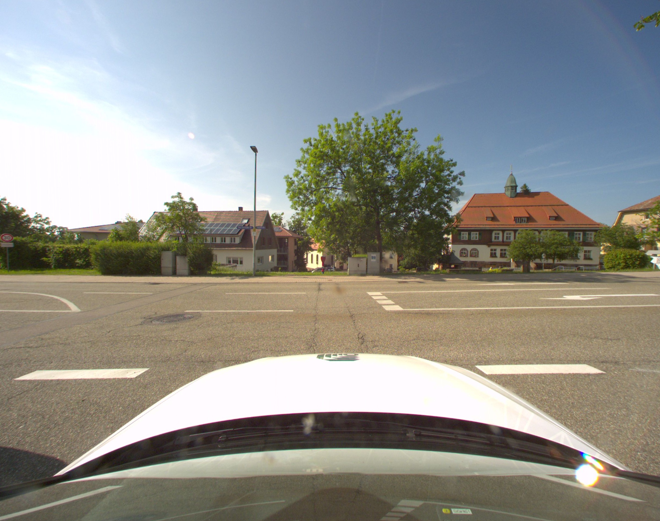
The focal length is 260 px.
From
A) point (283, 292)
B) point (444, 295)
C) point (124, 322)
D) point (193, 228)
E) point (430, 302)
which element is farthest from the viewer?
point (193, 228)

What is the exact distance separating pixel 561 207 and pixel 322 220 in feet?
205

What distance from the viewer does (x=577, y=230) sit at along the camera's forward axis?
165ft

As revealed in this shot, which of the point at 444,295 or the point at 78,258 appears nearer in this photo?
the point at 444,295

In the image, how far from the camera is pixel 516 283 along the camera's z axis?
40.6 ft

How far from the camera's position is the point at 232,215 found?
144 ft

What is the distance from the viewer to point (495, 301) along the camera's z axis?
8.13 m

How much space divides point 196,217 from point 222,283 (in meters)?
7.33

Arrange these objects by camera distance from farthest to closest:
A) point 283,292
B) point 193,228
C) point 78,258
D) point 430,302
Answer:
point 78,258
point 193,228
point 283,292
point 430,302

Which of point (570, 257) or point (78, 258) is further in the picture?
point (570, 257)

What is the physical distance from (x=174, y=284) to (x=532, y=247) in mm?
54339

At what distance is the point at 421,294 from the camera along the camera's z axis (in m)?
9.30

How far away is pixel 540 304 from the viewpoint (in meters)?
7.57

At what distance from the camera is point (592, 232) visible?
4978 cm

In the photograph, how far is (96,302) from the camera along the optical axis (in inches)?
339

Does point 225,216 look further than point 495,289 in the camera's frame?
Yes

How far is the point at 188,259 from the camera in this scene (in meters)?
16.0

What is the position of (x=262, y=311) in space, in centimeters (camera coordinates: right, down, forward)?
(-181, 135, 697)

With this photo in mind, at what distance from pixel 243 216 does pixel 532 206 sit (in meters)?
60.4

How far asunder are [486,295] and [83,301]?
45.4 feet

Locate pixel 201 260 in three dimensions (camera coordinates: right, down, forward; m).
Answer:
(-8.09, 0.03, 16.26)

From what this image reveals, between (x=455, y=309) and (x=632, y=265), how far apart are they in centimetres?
2806

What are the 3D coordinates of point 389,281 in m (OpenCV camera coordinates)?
(3.17, 1.09, 13.51)
